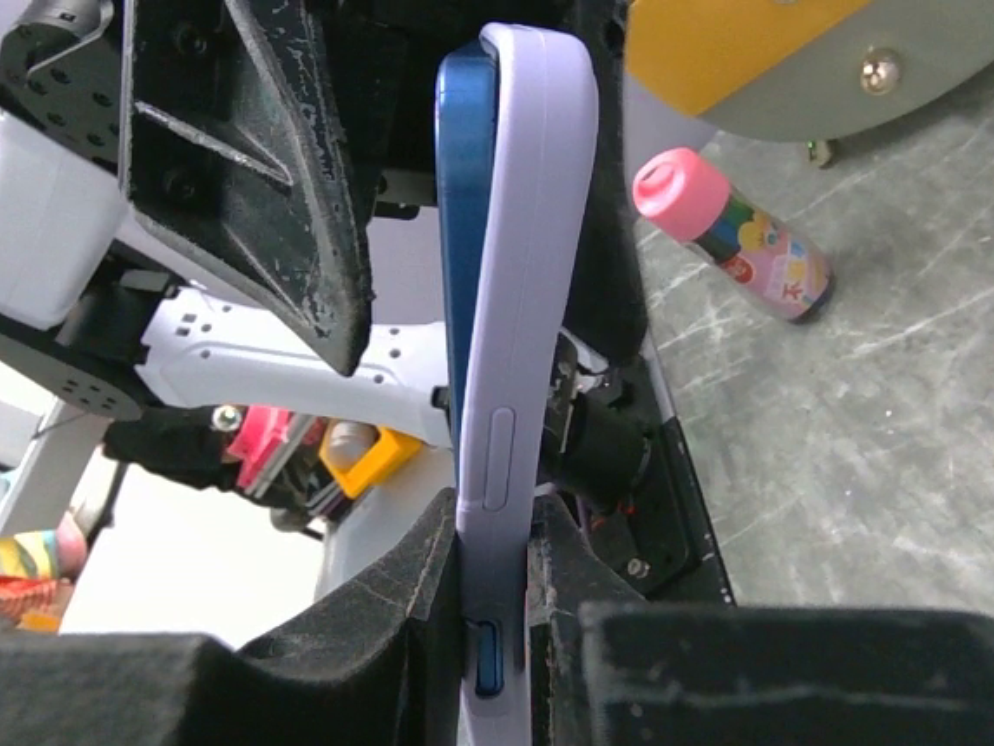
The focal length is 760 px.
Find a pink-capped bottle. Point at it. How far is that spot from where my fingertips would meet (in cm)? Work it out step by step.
Where the fingertips would meet: at (505, 507), depth ≈ 14.9 cm
Pink-capped bottle: at (686, 198), depth ≈ 39.3 cm
Ahead = object depth − fingertip depth = 39.3 − 14.9 = 24.4 cm
Right of the fingertips ≈ 8.5 cm
Down from the fingertips ≈ -13.1 cm
Total distance = √(ahead² + right² + down²) = √(24.4² + 8.5² + (-13.1)²) = 29.0 cm
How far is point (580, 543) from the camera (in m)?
0.112
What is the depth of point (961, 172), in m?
0.403
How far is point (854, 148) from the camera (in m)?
0.483
